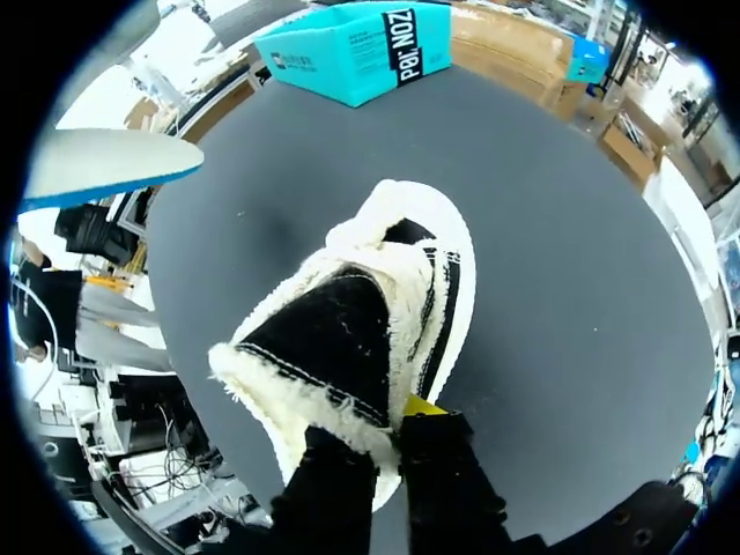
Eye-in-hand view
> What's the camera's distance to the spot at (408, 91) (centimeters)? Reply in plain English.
From where the picture was taken, the spot at (408, 91) is about 28.5 centimeters away.
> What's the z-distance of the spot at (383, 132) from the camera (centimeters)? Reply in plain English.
The spot at (383, 132) is at a depth of 26.6 centimeters.
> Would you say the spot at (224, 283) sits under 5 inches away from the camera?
no
